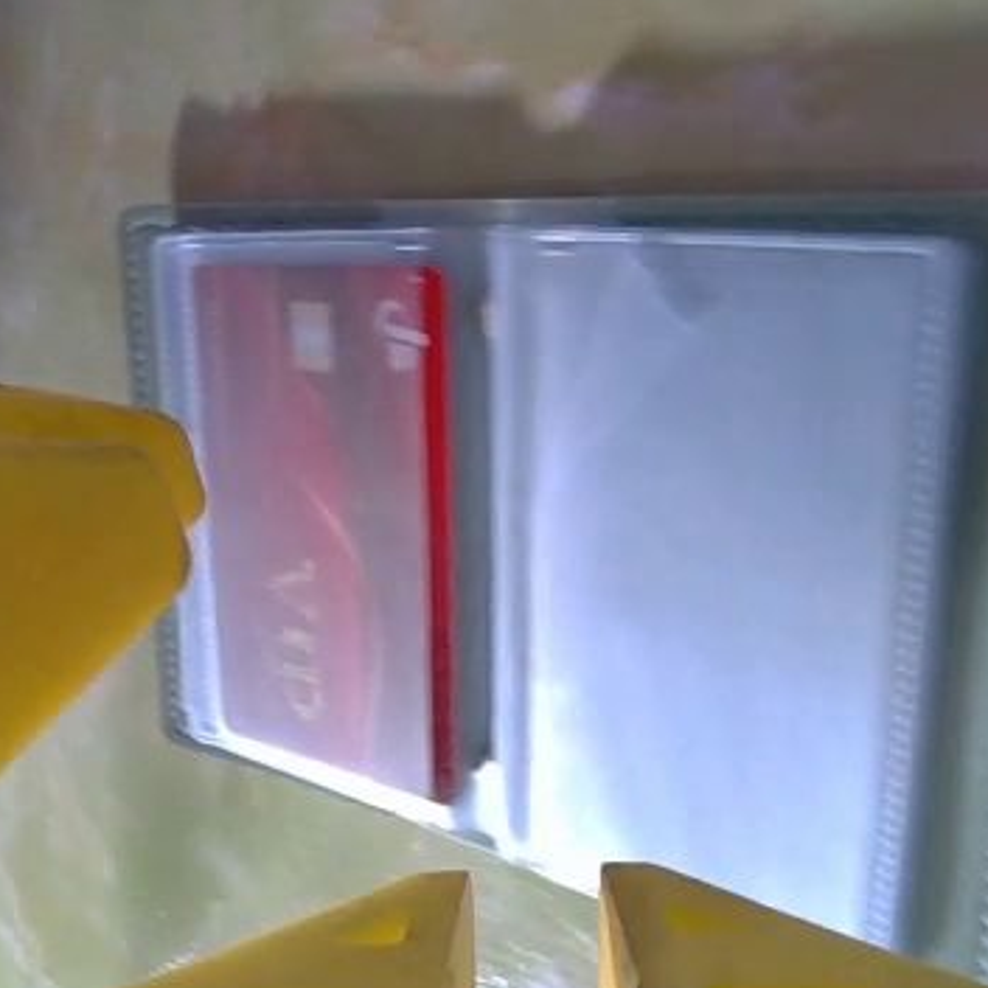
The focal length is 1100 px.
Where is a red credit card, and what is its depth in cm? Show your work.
Location: (324, 357)
Endpoints: (319, 265), (333, 764)
Size in pixels = sqrt((333 - 319)**2 + (764 - 265)**2) = 499 px
Real size ~ 8.5 cm
Depth = focal length * real size / size in pixels = 1100 * 8.5 / 499 = 18.7 cm
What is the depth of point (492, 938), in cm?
18.9
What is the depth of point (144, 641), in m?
0.231
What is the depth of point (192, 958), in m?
0.246
